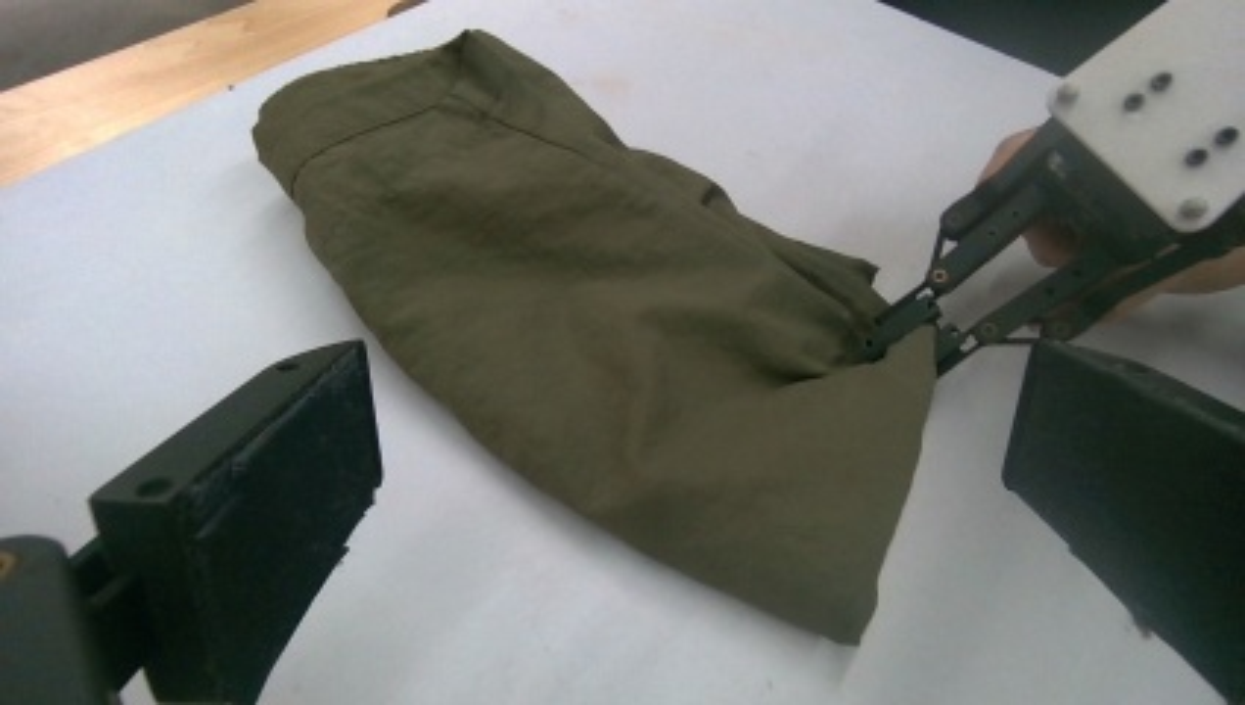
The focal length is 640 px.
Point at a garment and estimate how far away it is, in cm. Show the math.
Position in the image: (629, 333)
Edge pixels: (263, 108), (902, 497)
Size in pixels = sqrt((902 - 263)^2 + (497 - 108)^2) = 748 px
Real size: about 28.0 cm
Depth = focal length * real size / size in pixels = 640 * 28.0 / 748 = 24.0 cm
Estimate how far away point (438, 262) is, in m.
0.247
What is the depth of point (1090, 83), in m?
0.175
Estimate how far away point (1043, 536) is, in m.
0.243
